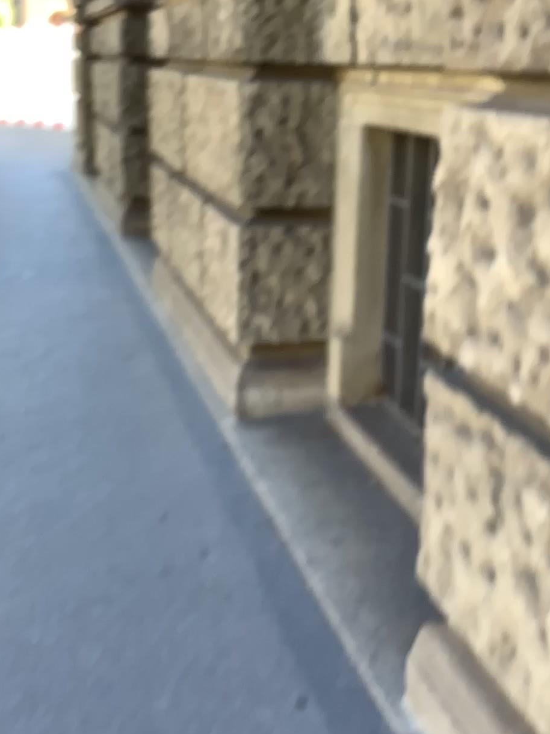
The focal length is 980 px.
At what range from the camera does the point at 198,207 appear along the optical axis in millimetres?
4123

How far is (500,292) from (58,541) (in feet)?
5.66

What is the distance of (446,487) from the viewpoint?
72.3 inches

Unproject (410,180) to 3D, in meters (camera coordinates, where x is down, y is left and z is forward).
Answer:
(-0.62, -0.45, 3.24)

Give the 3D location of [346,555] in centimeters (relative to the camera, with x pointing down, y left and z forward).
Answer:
(51, -20, 274)

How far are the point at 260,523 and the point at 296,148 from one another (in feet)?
4.37

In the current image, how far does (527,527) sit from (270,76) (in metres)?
2.20

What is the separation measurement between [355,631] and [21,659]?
2.57ft

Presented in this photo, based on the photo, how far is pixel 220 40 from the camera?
3.72 meters

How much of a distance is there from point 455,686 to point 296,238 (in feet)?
6.55

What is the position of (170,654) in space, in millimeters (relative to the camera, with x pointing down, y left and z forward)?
(667, 243, 2345)

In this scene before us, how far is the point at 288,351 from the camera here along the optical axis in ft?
12.1

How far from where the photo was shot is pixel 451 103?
2467 mm

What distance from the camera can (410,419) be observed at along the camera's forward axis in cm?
333

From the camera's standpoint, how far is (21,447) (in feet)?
11.6

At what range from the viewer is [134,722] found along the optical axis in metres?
2.12

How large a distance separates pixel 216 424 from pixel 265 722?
5.62 ft

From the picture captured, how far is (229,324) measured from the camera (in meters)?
3.73
